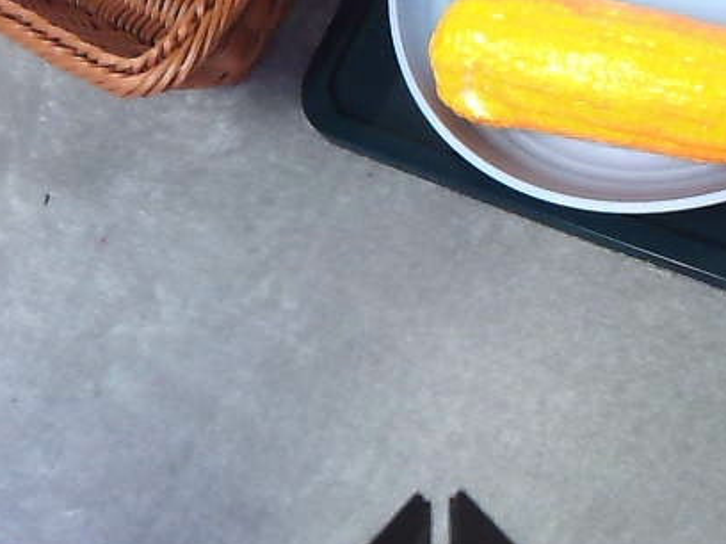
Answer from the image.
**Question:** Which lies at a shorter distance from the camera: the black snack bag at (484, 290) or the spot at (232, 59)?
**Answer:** I don't see the black snack bag anywhere in the frame.

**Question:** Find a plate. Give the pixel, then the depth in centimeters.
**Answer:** (564, 184), 27.4 centimetres

